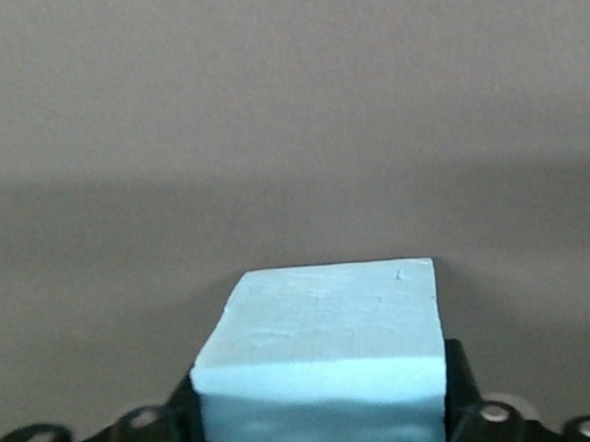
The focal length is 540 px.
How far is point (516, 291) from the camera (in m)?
0.176
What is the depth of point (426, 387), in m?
0.124
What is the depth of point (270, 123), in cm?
16.6
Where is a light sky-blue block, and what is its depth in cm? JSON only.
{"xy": [317, 373], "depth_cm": 12.4}
